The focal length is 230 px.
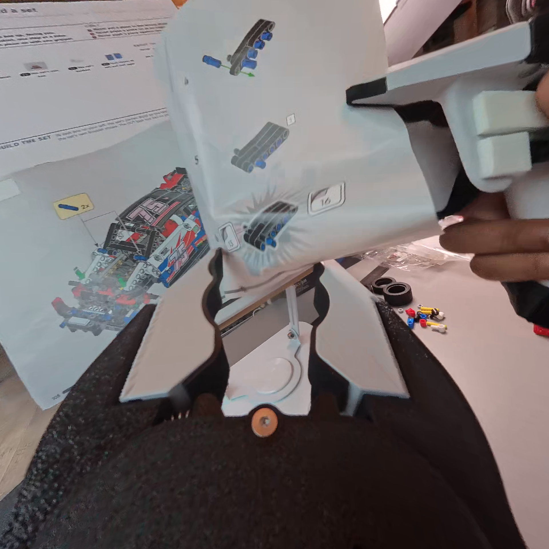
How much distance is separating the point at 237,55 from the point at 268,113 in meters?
0.034

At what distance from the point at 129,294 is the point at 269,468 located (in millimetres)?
207

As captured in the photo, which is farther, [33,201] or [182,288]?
[33,201]

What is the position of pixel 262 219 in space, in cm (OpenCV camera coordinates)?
(-0.6, -2.9, 12.0)

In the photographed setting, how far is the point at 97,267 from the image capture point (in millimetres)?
206

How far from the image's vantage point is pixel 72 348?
0.630 feet

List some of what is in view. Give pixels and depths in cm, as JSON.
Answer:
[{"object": "instruction booklet", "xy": [98, 237], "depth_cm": 21.1}, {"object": "grey table", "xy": [475, 386], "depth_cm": 23.7}, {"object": "curled page", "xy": [282, 133], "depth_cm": 11.2}, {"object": "white stand", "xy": [276, 371], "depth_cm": 33.8}]

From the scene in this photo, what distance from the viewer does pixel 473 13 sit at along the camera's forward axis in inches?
142.31

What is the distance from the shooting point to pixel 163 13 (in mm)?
328

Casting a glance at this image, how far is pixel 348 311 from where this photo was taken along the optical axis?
88 millimetres

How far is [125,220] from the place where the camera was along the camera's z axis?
218mm

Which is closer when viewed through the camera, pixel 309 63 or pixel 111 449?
pixel 111 449

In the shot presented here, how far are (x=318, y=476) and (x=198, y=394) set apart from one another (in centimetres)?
3.7

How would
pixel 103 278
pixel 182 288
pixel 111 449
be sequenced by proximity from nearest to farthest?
pixel 111 449 < pixel 182 288 < pixel 103 278

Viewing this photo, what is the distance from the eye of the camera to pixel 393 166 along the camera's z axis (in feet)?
0.319

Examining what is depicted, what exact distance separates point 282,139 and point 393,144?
50mm

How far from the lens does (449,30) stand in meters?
3.557

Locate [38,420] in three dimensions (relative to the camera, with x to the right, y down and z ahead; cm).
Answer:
(-175.5, 108.3, 171.3)
